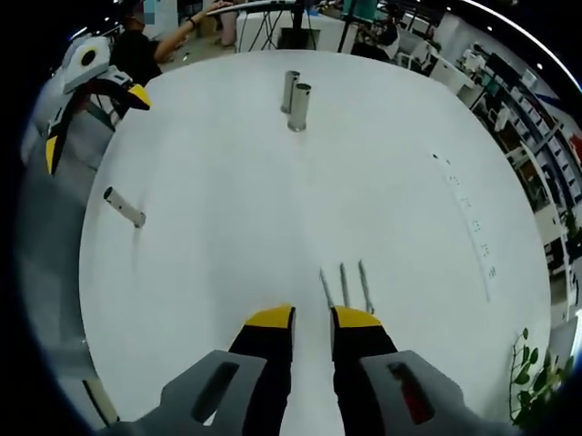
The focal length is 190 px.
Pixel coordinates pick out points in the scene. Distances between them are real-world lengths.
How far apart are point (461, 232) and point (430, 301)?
0.391 ft

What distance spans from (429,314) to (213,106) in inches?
16.20

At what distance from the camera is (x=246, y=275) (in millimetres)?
158

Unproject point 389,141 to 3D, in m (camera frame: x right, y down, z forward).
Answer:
(0.132, -0.124, 0.255)

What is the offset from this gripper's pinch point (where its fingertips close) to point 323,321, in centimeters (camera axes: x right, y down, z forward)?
(1.3, 2.2, 2.4)

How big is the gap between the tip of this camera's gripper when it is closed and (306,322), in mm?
32

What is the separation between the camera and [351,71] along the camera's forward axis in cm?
36.5

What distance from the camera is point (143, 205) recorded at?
169 millimetres

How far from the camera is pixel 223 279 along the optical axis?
15.4 centimetres

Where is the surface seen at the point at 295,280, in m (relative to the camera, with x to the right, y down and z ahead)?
(-0.007, 0.050, 0.162)

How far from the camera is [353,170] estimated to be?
219 mm

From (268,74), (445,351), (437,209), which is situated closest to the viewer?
(445,351)

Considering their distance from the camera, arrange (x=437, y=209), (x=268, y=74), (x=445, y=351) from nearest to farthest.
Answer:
(x=445, y=351) < (x=437, y=209) < (x=268, y=74)

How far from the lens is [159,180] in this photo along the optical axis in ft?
0.605

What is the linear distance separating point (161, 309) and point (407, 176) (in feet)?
1.065

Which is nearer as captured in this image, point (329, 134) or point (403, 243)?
point (403, 243)

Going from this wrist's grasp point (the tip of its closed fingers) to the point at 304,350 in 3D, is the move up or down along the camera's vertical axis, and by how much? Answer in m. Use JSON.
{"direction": "down", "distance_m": 0.045}

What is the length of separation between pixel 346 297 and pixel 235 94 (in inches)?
13.62

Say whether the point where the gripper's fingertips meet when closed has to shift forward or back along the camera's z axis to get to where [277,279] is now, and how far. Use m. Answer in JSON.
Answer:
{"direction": "forward", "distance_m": 0.035}

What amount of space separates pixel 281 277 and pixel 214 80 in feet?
1.319

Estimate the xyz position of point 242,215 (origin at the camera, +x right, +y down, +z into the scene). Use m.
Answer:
(-0.058, -0.007, 0.179)

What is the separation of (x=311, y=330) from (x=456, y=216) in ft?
0.818

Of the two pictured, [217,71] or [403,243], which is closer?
[403,243]

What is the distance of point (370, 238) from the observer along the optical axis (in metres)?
0.186

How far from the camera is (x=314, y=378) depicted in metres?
0.127

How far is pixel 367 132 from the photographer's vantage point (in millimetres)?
256

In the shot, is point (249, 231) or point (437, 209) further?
point (437, 209)
